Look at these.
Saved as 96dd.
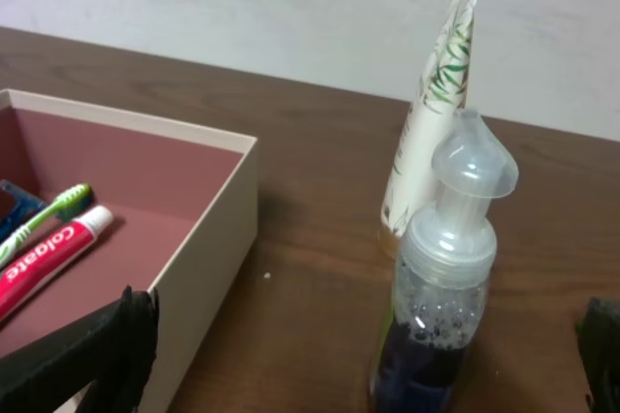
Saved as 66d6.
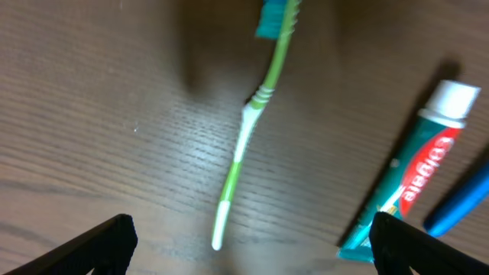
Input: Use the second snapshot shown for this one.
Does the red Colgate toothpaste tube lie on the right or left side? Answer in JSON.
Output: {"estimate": "right"}
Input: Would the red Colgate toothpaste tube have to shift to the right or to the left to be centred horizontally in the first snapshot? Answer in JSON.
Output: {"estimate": "right"}
